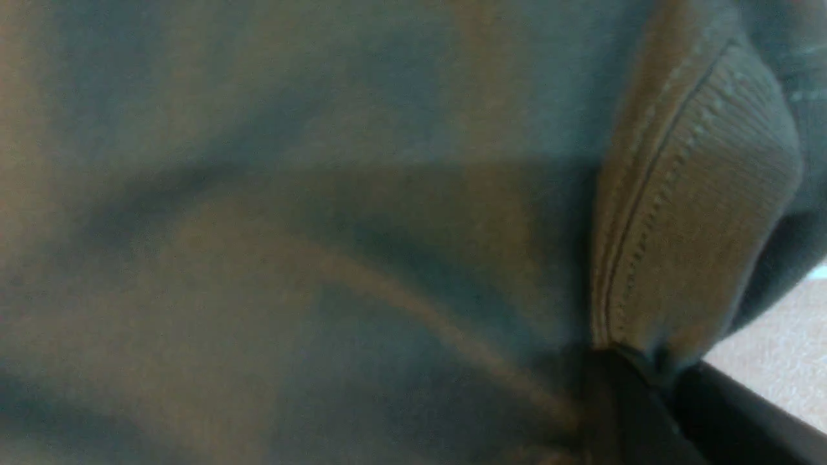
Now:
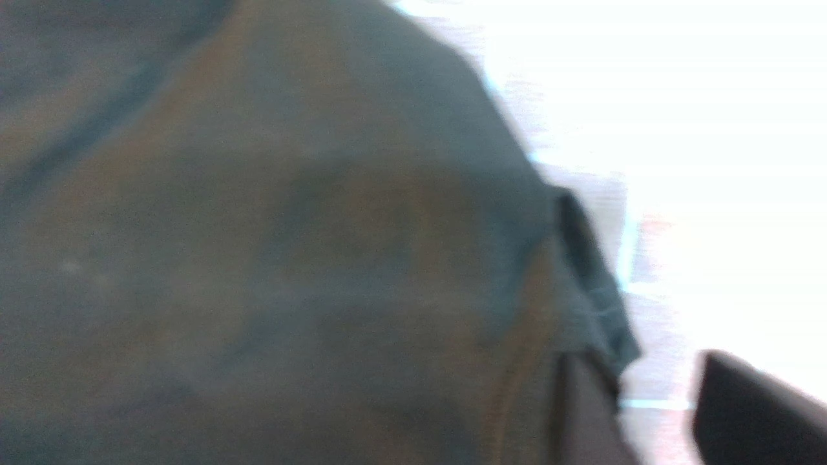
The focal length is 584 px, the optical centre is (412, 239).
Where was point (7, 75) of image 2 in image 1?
out of view
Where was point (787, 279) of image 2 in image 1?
out of view
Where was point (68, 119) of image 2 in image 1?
out of view
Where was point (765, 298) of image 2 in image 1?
out of view
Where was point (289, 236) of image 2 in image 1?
[163, 235]
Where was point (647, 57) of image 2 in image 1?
out of view
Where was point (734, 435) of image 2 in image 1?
on the gripper
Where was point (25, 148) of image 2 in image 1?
out of view
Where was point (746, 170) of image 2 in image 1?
out of view
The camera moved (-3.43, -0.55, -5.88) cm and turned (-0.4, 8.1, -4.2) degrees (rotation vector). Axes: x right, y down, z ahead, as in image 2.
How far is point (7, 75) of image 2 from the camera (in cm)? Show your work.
In image 1: out of view, so can't triangulate
Estimated depth ≈ 16.7 cm
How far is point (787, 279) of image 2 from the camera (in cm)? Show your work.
In image 1: out of view, so can't triangulate
Estimated depth ≈ 18.4 cm
